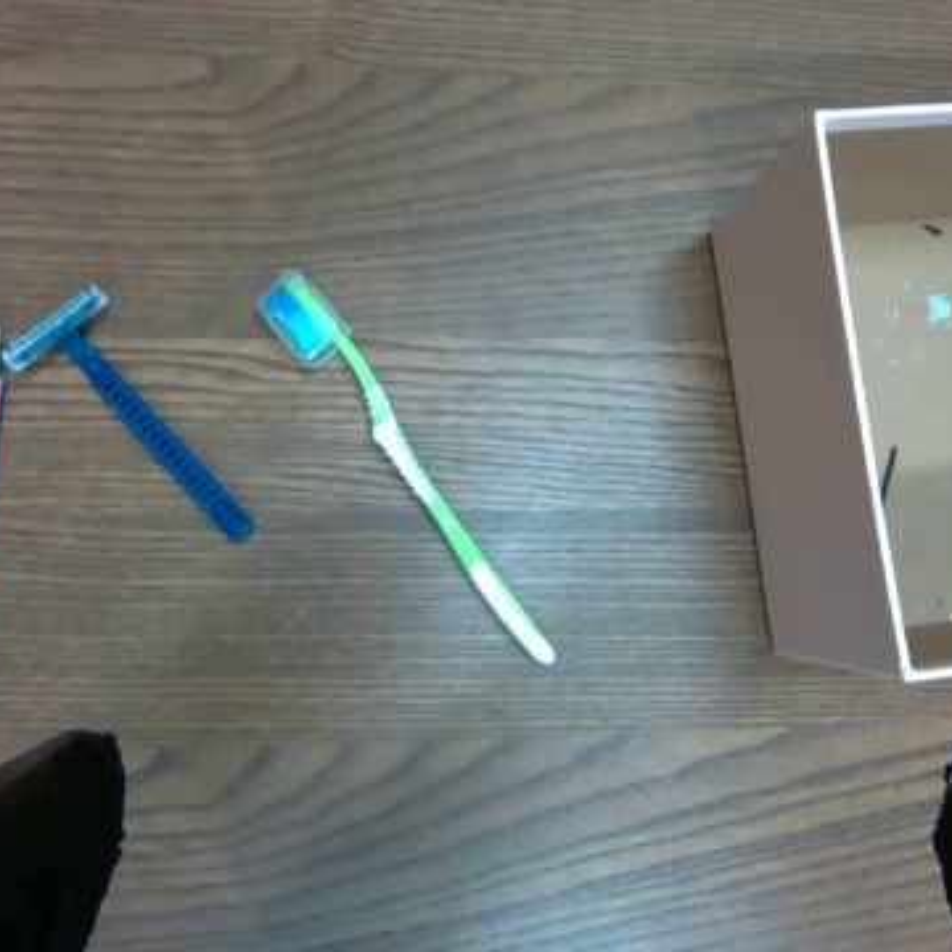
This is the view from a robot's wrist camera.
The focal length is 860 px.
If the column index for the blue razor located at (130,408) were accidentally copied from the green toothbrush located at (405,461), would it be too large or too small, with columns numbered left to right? too large
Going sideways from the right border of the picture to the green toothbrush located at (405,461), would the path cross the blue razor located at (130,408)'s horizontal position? no
